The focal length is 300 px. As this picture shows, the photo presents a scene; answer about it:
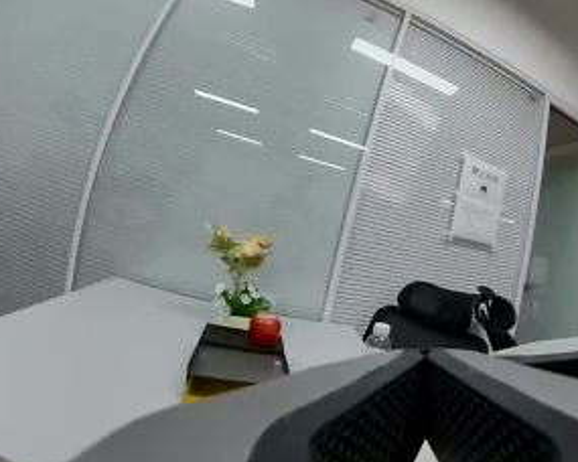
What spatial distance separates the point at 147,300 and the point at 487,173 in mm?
1710

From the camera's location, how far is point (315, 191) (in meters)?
1.403

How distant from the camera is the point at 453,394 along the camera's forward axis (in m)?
0.084

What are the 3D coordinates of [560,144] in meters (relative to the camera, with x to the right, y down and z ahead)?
(2.238, -0.725, 1.816)

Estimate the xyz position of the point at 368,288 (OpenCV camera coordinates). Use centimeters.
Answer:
(35.6, 27.8, 142.1)

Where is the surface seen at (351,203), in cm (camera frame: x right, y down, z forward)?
(27.8, -12.3, 139.0)

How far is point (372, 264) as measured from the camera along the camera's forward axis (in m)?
1.422

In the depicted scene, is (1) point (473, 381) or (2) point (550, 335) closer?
(1) point (473, 381)

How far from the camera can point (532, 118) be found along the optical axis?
56.43 inches

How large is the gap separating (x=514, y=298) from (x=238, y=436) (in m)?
1.921

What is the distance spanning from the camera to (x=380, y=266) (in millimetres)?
1422

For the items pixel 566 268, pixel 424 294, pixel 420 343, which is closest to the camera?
pixel 420 343

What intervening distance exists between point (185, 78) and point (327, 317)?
48.90 inches

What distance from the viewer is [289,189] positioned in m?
1.399

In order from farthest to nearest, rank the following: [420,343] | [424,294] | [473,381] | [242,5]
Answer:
[242,5] → [424,294] → [420,343] → [473,381]

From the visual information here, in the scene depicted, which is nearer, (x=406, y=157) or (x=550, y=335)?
(x=406, y=157)

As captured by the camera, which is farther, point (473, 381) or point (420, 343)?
point (420, 343)

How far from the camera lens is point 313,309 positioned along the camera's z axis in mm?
1410

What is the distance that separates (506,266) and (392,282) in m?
0.720

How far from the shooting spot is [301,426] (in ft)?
0.232

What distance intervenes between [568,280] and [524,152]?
1262 mm

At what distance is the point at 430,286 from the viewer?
1.172 m

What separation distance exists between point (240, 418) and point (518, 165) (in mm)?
1956
